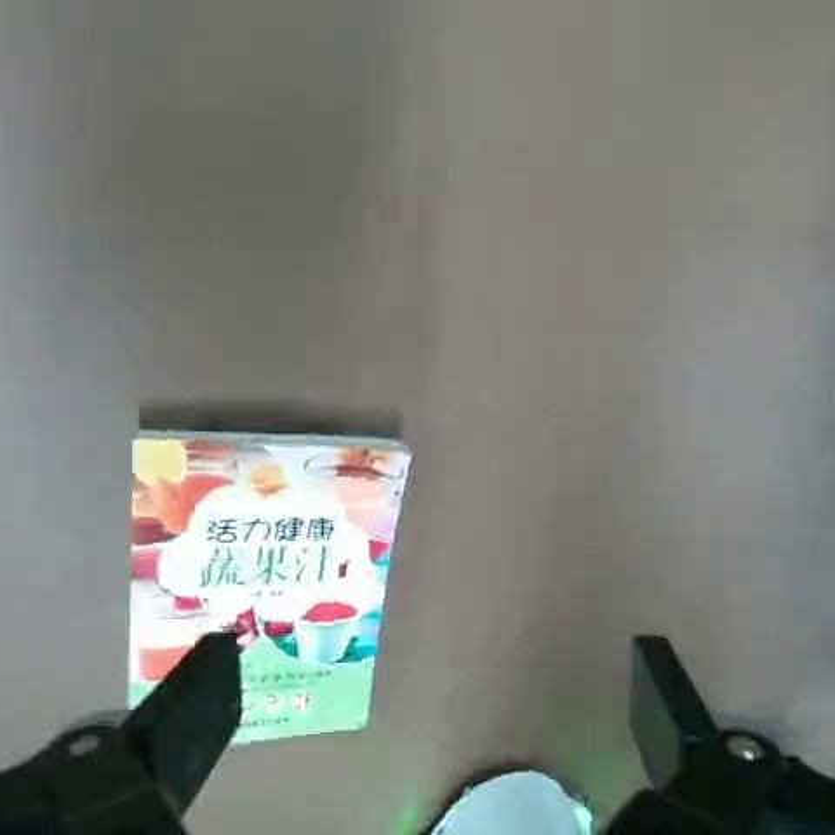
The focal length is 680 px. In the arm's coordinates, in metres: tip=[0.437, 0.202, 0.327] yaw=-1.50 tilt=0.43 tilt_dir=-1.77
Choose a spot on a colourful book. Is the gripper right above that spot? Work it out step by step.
Colourful book: at (267, 581)
Where the gripper would land: (270, 397)
Offset right in the image ≈ -0.014 m
Offset up in the image ≈ -0.124 m
Image right, in the arm's axes = (cos(yaw), sin(yaw)) = (cos(-1.50), sin(-1.50)) = (0.071, -0.997)
Image up, in the arm's axes = (-sin(yaw), cos(yaw)) = (0.997, 0.071)
Move = offset right * image right + offset up * image up = -0.014 * (0.071, -0.997) + (-0.124) * (0.997, 0.071) = (-0.125, 0.005) m
Goal = tip + move = (0.437, 0.202) + (-0.125, 0.005) = (0.312, 0.207) m
Distance to move = sqrt((-0.125)^2 + 0.005^2) = 0.125 m
Lined up (within 0.02 m)? 0.125 >= 0.02, so no
